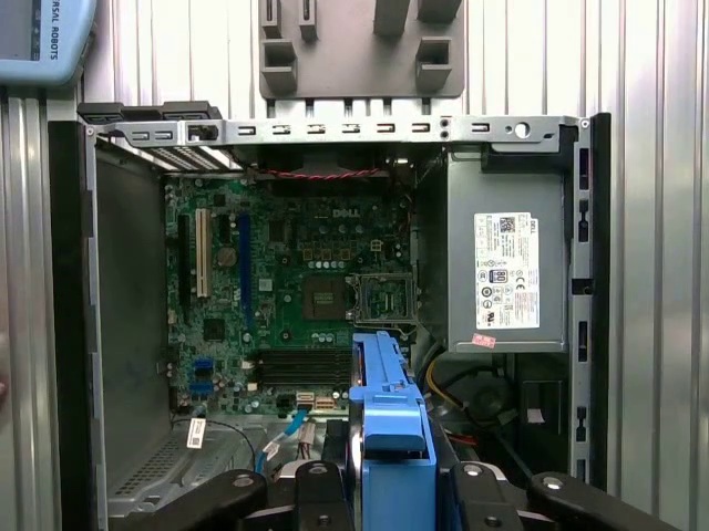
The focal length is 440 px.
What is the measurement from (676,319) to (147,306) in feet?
1.72

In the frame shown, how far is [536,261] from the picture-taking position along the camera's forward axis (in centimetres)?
29.1

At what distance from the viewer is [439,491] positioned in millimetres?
119

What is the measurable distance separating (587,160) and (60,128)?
1.114ft

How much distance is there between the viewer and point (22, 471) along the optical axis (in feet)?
1.52

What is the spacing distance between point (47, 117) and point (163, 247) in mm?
187

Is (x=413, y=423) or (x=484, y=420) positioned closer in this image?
(x=413, y=423)

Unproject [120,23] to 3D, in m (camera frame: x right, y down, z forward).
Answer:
(-0.242, -0.256, 0.446)

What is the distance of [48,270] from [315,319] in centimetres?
28.9

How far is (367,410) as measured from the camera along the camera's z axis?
0.439ft

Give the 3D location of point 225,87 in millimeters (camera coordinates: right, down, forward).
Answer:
(-133, -189, 449)

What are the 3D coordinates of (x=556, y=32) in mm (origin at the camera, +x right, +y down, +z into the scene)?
(207, -244, 443)

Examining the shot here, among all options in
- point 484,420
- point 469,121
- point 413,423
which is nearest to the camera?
point 413,423

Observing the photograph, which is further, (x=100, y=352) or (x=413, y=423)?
(x=100, y=352)

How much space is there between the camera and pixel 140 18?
1.465 ft

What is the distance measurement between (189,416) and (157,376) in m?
0.06

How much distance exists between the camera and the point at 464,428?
1.429 ft

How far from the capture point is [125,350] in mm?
357

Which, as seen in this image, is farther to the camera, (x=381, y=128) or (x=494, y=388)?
(x=494, y=388)

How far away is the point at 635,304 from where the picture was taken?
0.45 meters

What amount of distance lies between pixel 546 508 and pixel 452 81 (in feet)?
1.39

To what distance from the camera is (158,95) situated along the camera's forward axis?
45.0cm

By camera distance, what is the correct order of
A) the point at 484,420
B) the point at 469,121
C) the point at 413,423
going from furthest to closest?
the point at 484,420, the point at 469,121, the point at 413,423
